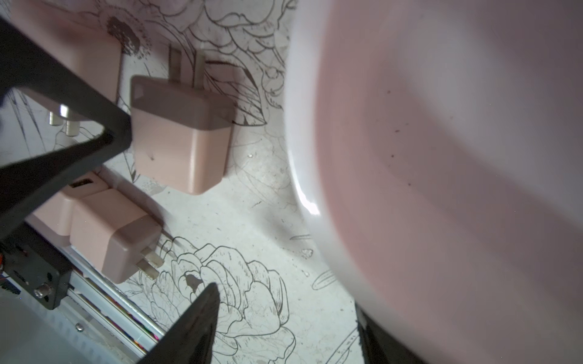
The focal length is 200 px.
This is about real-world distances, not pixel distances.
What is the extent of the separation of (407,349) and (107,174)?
0.628 feet

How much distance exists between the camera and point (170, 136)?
9.2cm

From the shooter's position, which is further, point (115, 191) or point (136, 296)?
point (136, 296)

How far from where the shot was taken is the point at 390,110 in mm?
89

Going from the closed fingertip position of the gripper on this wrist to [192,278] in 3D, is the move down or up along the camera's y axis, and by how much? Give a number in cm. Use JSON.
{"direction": "down", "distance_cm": 1.9}

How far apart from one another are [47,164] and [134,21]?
0.081 m

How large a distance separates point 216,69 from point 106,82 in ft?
0.202

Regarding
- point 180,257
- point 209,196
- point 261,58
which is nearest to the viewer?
point 261,58

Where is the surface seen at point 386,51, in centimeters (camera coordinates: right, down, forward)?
(4.1, -4.9, 8.4)

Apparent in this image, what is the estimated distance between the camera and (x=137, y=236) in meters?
0.127

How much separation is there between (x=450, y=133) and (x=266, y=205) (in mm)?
93

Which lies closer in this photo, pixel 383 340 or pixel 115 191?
pixel 383 340

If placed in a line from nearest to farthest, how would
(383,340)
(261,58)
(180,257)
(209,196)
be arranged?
(383,340)
(261,58)
(209,196)
(180,257)

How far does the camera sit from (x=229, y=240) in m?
0.133

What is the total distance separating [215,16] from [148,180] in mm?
102

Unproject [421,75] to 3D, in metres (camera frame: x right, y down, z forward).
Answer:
(0.054, -0.039, 0.083)

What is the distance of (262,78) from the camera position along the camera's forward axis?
0.328ft

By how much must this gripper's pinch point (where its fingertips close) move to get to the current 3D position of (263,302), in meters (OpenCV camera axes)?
(-0.017, 0.029, 0.046)

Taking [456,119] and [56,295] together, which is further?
[56,295]

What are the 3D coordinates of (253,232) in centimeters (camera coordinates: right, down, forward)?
(-2.1, 3.1, 12.6)

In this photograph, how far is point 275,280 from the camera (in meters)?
0.132

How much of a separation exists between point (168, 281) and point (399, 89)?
0.193m

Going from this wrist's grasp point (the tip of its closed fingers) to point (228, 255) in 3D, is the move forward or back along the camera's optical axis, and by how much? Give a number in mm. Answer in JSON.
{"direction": "forward", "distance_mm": 42}

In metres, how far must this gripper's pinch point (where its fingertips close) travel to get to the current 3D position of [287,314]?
0.055

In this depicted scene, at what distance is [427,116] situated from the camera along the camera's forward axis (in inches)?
3.39

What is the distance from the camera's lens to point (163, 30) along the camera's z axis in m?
0.106

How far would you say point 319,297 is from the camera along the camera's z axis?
0.417 feet
